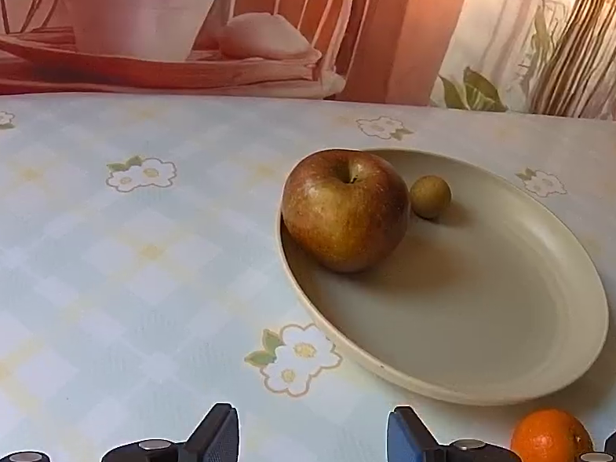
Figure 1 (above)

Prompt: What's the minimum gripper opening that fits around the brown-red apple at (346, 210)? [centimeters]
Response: 6.5 centimeters

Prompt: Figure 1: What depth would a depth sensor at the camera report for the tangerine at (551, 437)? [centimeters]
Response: 23.5 centimeters

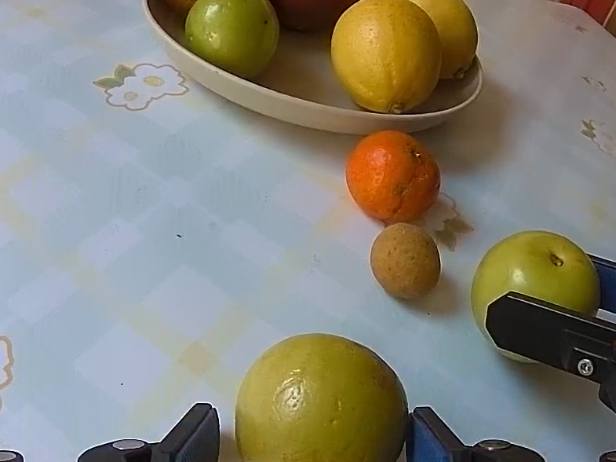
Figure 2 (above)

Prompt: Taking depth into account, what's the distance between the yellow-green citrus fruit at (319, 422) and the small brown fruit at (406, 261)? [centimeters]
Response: 9.8 centimeters

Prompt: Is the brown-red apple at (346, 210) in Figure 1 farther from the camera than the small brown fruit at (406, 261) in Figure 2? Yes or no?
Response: yes

